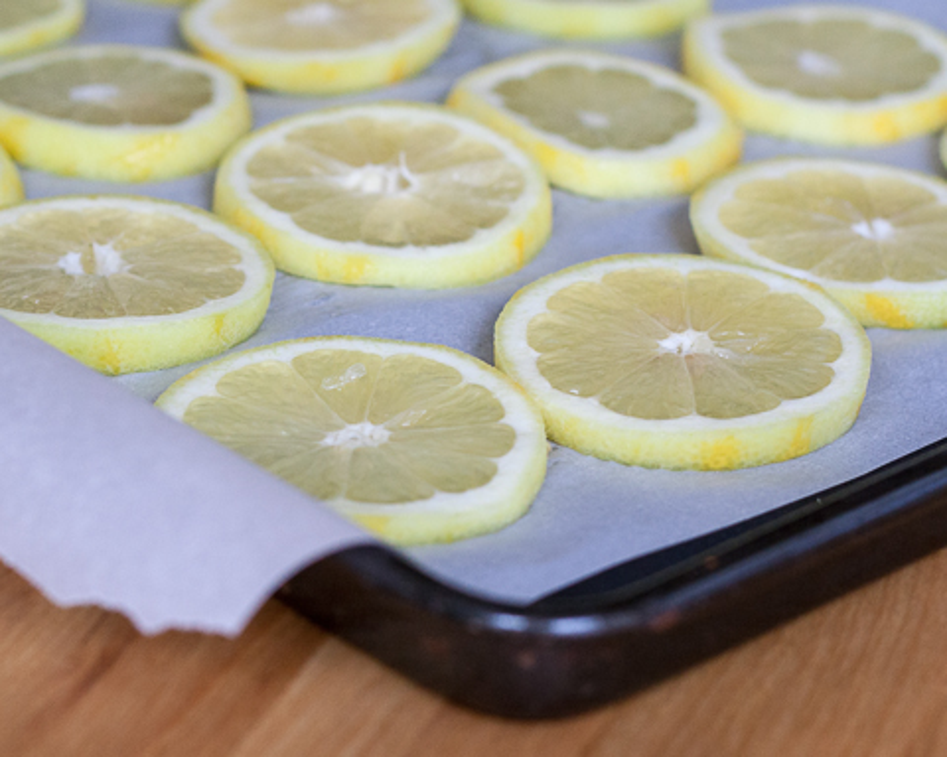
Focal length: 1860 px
How long is the frozen lemon slice near (375, 432), measured along its longest visible side in mm? Number only. 58
Camera distance of the frozen lemon slice near (375, 432) in mm? Number only. 285
